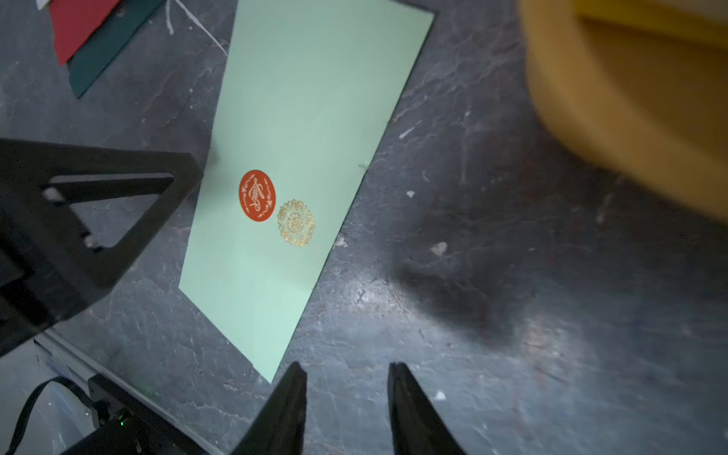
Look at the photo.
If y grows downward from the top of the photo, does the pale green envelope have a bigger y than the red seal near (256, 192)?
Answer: No
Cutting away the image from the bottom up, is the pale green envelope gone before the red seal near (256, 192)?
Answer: No
